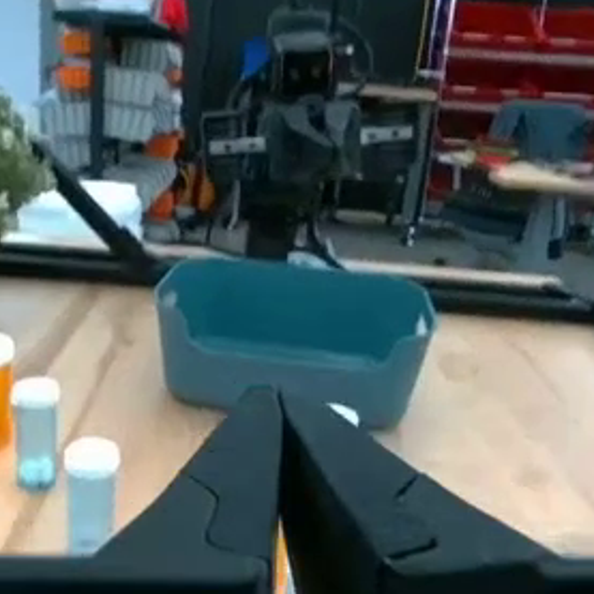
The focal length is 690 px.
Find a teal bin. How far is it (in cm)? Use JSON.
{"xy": [309, 331], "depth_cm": 60.3}
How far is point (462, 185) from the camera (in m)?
3.52
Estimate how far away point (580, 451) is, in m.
0.48
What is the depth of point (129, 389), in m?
0.54
